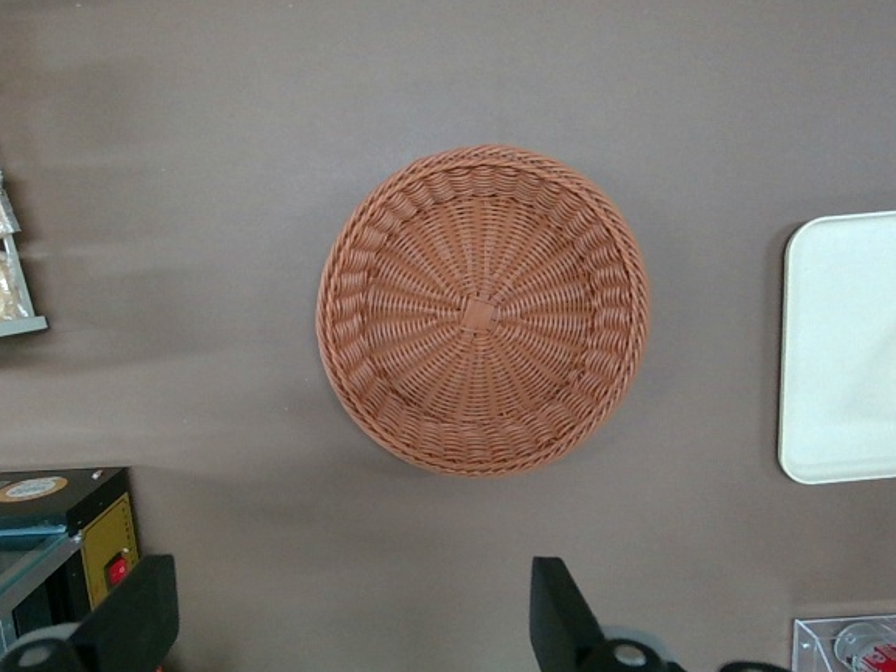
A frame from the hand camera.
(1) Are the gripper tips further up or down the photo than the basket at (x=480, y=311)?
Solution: Down.
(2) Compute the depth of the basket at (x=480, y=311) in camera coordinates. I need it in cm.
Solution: 57.4 centimetres.
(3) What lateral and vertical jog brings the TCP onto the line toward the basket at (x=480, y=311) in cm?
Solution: 8.8 centimetres right; 4.2 centimetres up.
